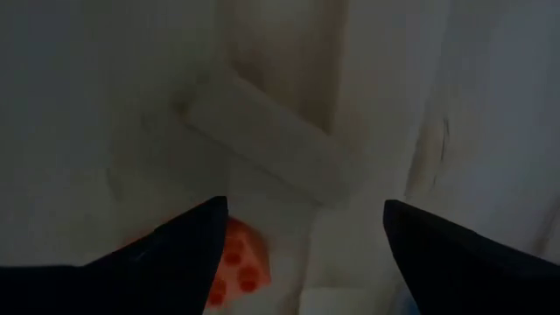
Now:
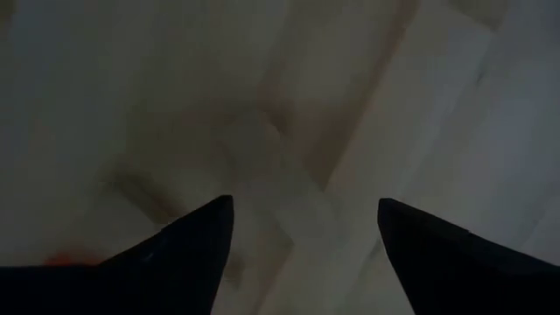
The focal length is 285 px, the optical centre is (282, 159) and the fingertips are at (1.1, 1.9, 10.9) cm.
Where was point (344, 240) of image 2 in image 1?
[371, 180]
